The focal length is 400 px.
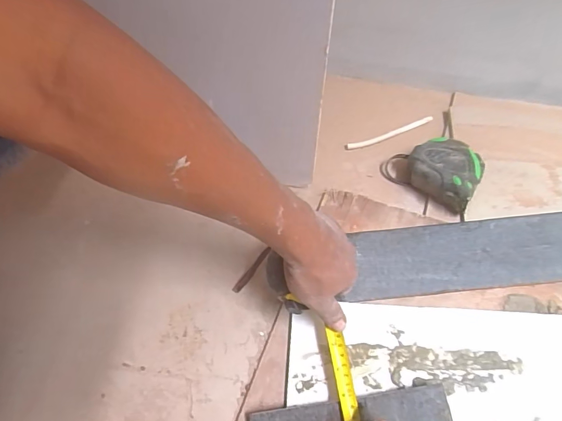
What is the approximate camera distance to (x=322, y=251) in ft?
1.182

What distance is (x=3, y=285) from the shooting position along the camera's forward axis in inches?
20.12

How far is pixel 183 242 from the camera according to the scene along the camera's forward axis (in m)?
0.537

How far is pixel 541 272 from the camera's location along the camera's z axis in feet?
1.582

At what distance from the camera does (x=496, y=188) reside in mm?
541

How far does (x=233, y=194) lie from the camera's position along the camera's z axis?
289 millimetres

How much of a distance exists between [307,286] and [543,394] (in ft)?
0.928

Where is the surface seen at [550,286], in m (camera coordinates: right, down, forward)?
(0.321, 0.091, 0.479)

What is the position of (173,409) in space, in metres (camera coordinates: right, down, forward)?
(-0.119, 0.221, 0.446)

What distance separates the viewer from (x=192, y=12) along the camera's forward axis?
47.4 centimetres

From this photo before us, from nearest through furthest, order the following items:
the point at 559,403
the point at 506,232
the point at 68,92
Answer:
the point at 68,92 < the point at 559,403 < the point at 506,232

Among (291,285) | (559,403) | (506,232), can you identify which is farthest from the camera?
(506,232)

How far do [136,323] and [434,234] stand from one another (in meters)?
0.386

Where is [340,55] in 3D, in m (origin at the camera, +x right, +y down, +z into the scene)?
(0.090, -0.237, 0.613)

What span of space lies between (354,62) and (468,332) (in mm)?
414

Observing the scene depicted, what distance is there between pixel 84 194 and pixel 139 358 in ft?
0.796

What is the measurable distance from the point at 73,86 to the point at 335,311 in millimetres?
308

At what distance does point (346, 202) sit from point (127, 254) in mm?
300

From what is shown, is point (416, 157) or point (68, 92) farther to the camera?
point (416, 157)

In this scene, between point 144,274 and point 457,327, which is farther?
point 144,274

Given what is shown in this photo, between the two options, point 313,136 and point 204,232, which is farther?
point 204,232

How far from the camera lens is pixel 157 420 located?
44.2 cm

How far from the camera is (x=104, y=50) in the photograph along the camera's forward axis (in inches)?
8.25
